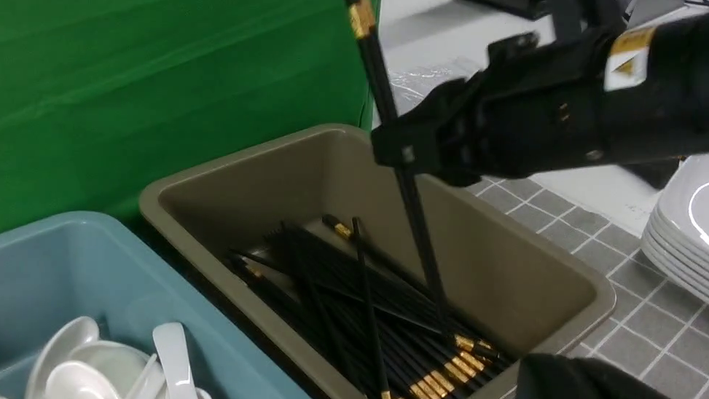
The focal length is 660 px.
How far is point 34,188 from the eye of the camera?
0.433 m

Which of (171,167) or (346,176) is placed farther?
(346,176)

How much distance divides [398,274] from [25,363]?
303 mm

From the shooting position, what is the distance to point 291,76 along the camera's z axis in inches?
22.13

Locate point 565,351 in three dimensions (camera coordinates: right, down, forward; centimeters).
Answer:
(13.1, 9.5, 41.6)

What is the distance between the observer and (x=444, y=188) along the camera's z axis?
55.1 centimetres

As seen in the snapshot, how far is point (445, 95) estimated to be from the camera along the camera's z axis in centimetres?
35.8

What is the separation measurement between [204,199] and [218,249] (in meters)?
0.055

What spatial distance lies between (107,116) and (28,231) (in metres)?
0.094

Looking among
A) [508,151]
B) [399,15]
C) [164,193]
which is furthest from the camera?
[399,15]

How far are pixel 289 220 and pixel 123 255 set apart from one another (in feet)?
0.647

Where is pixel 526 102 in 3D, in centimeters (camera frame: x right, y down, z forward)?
(8.1, -4.6, 32.0)

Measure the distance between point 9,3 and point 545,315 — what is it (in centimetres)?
41.3

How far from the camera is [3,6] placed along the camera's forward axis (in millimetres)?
365

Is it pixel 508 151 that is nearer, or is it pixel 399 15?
pixel 508 151

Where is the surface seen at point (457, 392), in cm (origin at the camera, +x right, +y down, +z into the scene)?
(7.3, 13.9, 47.0)

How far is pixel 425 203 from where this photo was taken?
22.32 inches

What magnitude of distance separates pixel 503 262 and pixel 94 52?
1.101ft

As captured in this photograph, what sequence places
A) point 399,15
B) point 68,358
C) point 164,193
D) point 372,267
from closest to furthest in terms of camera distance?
point 68,358 < point 164,193 < point 372,267 < point 399,15

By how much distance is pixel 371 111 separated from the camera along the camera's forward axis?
2.217 feet

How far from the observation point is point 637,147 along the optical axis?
29.4 centimetres

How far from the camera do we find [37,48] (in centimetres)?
39.0

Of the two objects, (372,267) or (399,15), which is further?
(399,15)
